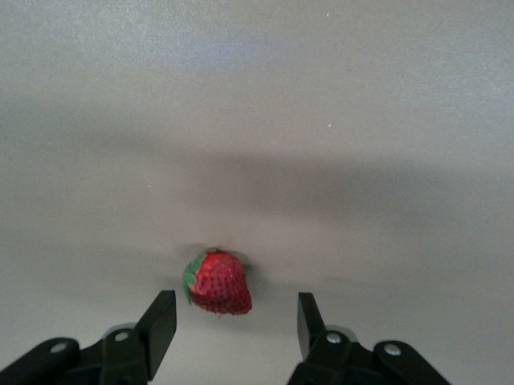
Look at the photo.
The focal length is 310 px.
narrower than 6 cm, the small red strawberry? (yes/no)
=> Yes
